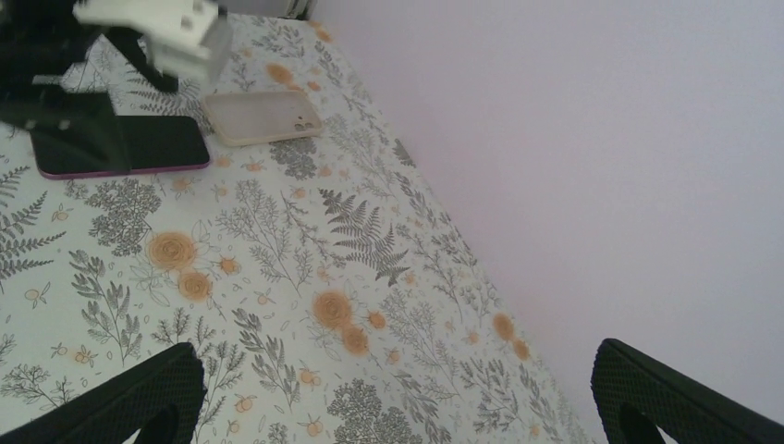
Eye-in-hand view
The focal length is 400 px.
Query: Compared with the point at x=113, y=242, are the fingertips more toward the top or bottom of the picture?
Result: bottom
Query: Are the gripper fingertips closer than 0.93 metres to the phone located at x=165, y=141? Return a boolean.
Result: true
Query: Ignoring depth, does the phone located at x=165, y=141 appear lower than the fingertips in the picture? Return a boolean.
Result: false
